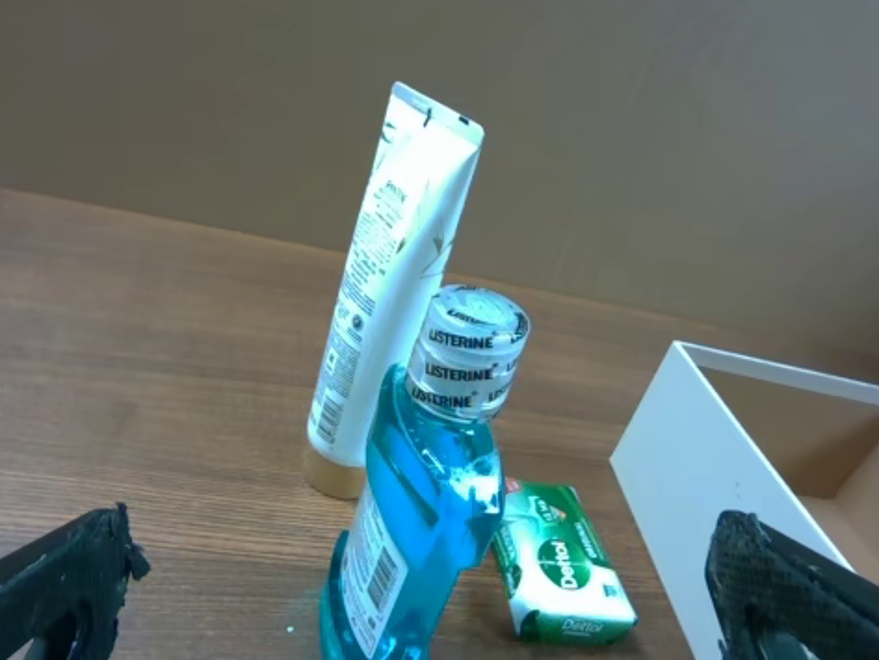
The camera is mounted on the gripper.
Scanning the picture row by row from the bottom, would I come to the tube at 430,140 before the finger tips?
No.
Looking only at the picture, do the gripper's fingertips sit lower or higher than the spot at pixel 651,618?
In the picture, the gripper's fingertips appear higher than the spot at pixel 651,618.
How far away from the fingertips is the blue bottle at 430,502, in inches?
3.6 in in a straight line.
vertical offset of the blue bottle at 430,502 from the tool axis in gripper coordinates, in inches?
The up/down move of the end effector in its own frame that lines it up with the blue bottle at 430,502 is 2.2 in down.
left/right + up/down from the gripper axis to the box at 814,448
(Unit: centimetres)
To center the box at 814,448 on the tool axis, the gripper moves 27.7 cm to the right and 19.0 cm down.
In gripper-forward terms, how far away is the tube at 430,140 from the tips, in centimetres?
Something like 19.2 cm.
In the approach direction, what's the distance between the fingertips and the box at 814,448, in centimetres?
Something like 27.0 cm.
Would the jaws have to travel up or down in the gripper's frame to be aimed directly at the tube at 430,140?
In the gripper's frame, the vertical direction toward the tube at 430,140 is up.
